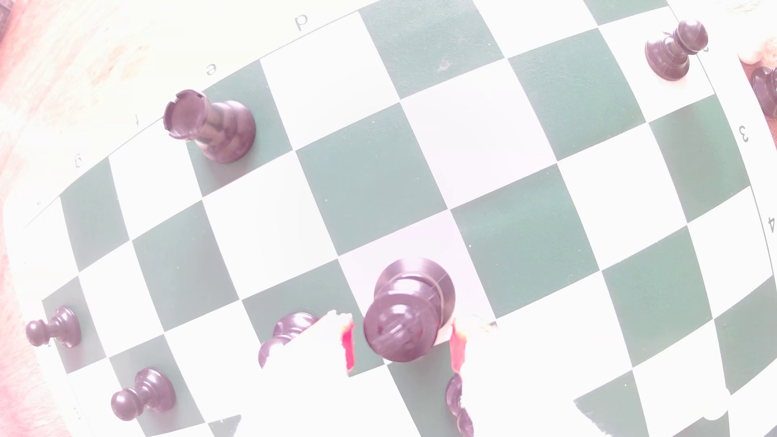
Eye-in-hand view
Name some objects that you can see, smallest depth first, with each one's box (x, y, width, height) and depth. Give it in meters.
black chess pawn: [364, 258, 91, 104]; 0.118 m
black chess pawn: [645, 20, 63, 61]; 0.138 m
black chess pawn: [163, 89, 93, 74]; 0.143 m
green white chessboard: [4, 0, 773, 437]; 0.149 m
black chess pawn: [111, 367, 65, 54]; 0.152 m
black chess pawn: [25, 306, 56, 42]; 0.157 m

